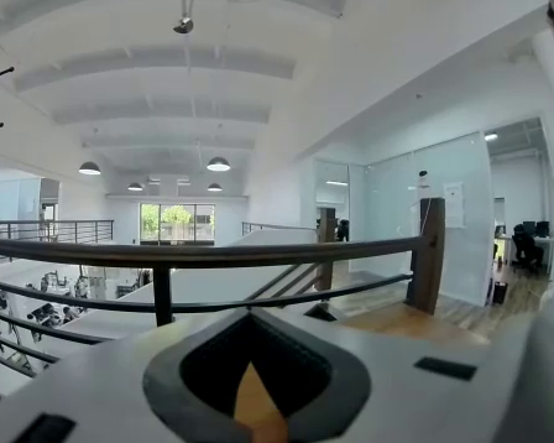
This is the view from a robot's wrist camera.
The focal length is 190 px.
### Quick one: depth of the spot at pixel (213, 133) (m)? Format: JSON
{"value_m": 5.07}

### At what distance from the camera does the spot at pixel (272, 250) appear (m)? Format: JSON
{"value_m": 0.75}

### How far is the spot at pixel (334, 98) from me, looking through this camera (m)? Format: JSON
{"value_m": 2.10}

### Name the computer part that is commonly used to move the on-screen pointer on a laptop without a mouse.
The touchpad

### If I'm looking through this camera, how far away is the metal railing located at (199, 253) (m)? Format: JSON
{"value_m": 0.62}

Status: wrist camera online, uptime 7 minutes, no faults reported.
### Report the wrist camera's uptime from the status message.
The wrist camera has been up for 7 minutes.

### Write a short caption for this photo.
A gripper's view over a dark railing in a bright, open office building.

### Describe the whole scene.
The view is from an upper level of a bright, white-walled building with a high, ribbed ceiling and hanging dome lamps. A dark railing with wooden posts crosses the view, with a cluttered lower floor visible on the left and glass-walled rooms on the right. Part of a gripper with a dark, pointed opening fills the bottom of the frame.

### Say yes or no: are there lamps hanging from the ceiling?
Yes, there are hanging lamps.

